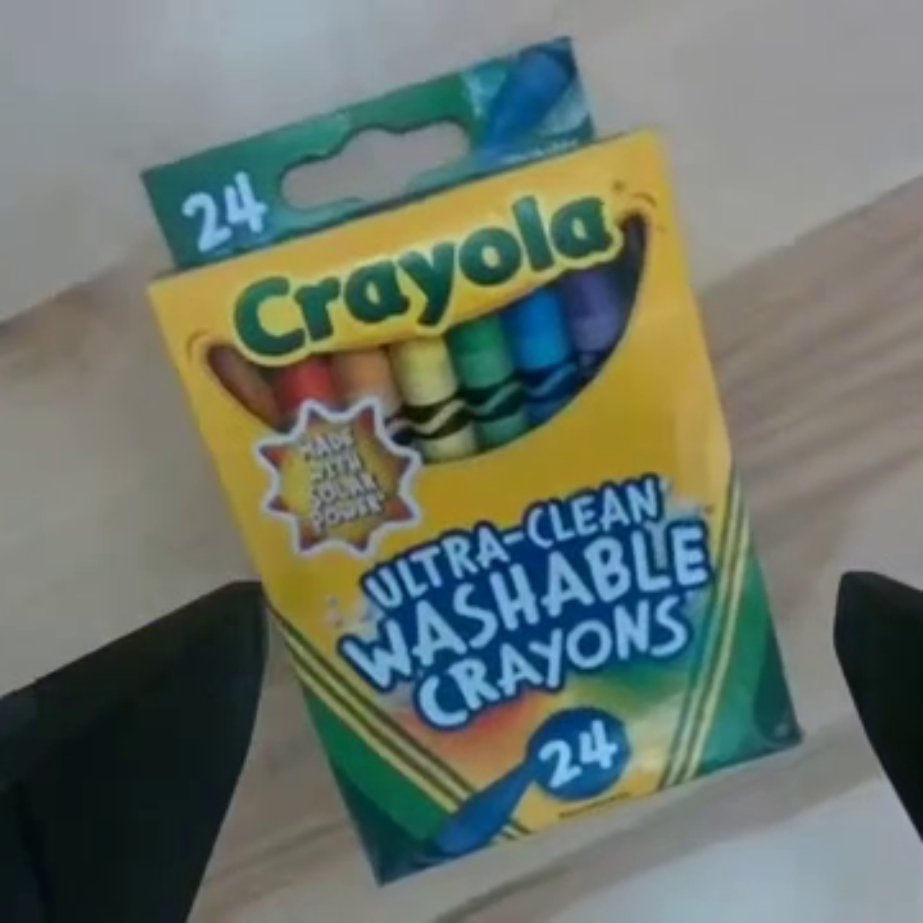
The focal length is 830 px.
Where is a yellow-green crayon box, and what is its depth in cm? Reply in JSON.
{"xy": [467, 462], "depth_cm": 11.5}
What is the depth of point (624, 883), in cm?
16.9
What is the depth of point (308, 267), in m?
0.109
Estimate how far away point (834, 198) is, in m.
0.147
